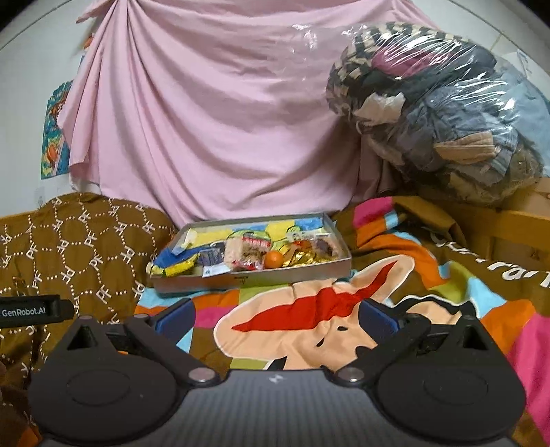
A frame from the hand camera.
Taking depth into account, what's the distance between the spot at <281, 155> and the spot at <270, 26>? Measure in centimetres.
42
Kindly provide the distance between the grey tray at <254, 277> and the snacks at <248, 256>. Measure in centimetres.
5
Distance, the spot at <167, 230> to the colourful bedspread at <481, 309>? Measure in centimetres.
62
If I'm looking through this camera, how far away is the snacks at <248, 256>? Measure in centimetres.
44
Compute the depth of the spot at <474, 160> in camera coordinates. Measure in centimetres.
33
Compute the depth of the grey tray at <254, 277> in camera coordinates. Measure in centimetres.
41
